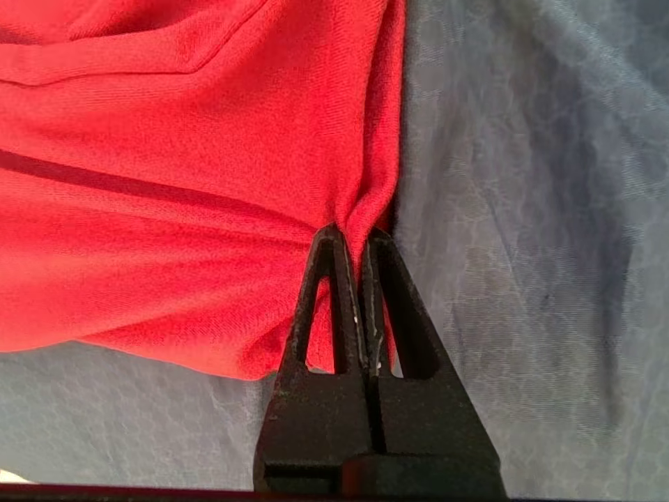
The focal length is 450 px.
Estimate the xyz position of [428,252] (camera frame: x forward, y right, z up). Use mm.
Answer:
(134, 27, 0)

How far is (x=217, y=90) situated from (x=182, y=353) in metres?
0.081

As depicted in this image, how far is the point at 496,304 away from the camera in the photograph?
0.133 metres

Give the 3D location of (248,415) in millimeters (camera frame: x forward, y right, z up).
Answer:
(167, -32, -61)

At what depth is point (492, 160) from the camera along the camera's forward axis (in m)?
0.123

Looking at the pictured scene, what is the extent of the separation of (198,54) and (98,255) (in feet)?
0.228

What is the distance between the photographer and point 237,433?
0.170 meters

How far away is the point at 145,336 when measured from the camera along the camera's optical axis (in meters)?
0.144

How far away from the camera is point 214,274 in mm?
136

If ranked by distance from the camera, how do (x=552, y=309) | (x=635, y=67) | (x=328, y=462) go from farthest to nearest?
(x=552, y=309), (x=635, y=67), (x=328, y=462)

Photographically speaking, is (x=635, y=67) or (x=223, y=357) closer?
(x=635, y=67)

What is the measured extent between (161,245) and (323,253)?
5.4cm

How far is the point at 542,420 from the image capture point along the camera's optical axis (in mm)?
137

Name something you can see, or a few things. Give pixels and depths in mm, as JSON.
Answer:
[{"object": "garment", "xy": [361, 208], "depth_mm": 121}]

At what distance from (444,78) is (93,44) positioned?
95mm

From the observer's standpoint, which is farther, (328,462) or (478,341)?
(478,341)

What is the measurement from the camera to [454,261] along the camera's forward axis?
0.133 metres

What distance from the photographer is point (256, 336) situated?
0.134 m
